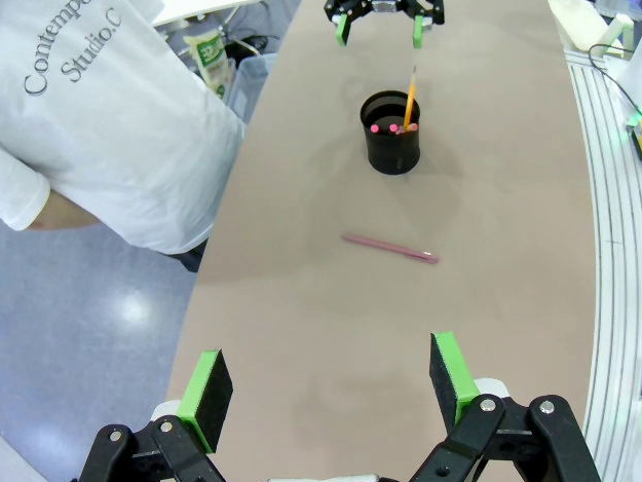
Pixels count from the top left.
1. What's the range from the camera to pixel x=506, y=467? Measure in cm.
37.5 centimeters
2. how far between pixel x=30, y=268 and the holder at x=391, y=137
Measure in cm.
269.1 centimeters
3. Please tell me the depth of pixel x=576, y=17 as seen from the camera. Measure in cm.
84.9 centimeters
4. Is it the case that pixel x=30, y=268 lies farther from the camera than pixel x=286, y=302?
yes
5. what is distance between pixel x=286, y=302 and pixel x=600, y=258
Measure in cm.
57.2 centimeters
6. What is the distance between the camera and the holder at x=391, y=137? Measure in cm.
46.4 centimeters
